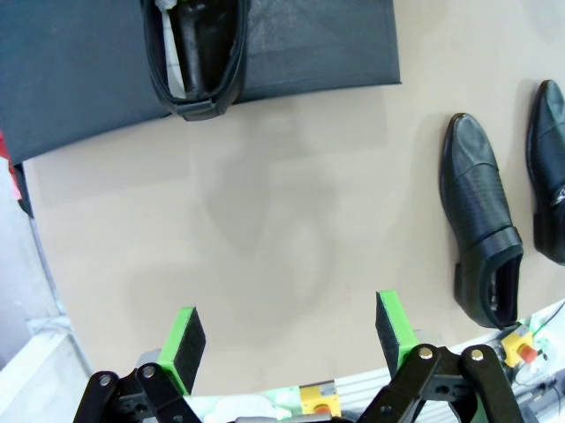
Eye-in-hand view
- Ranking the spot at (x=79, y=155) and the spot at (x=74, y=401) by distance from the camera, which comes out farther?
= spot at (x=74, y=401)
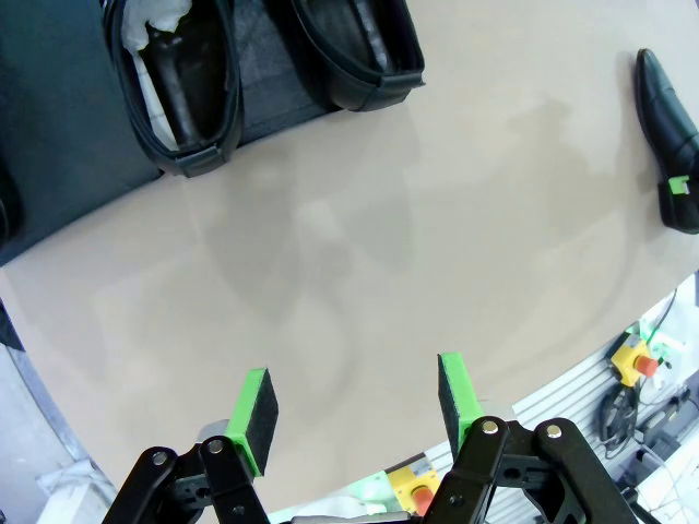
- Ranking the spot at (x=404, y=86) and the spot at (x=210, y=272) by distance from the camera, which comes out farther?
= spot at (x=210, y=272)
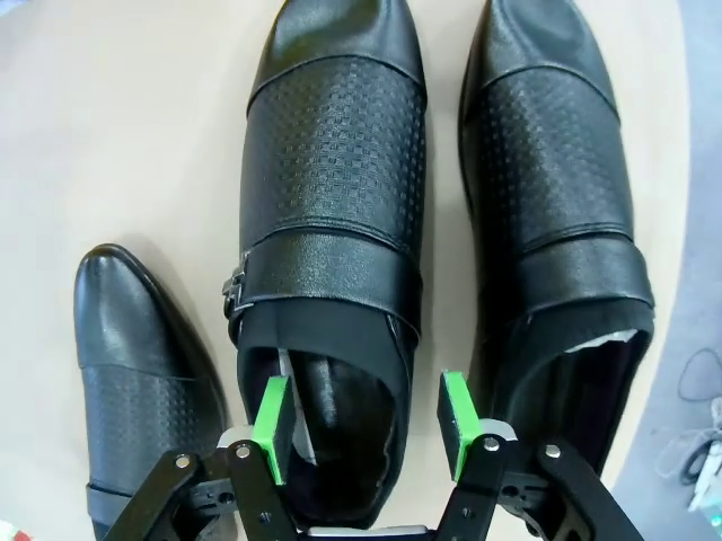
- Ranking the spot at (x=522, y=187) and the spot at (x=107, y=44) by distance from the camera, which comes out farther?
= spot at (x=107, y=44)
